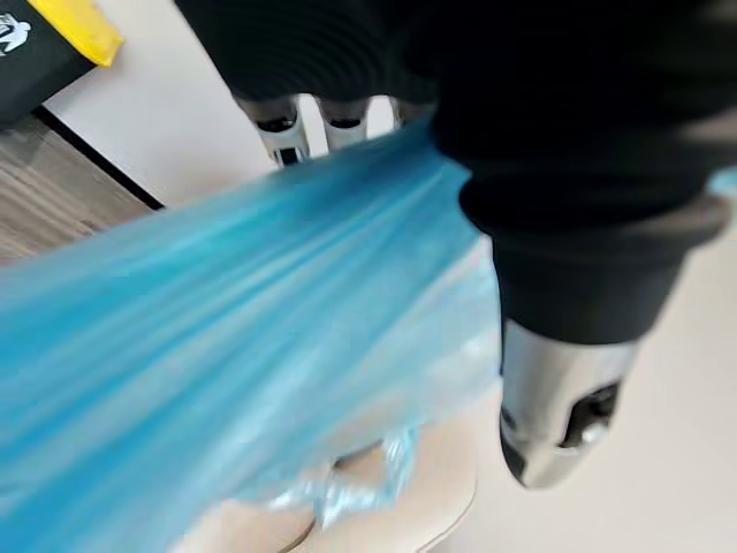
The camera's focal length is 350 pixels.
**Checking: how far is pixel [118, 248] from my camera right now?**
0.087 meters

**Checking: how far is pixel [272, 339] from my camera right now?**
0.101 meters

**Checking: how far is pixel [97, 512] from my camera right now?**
0.089 meters

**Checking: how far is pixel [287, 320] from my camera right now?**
0.101 meters

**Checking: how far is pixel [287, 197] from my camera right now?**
0.118 meters

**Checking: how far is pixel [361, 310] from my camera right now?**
0.116 meters

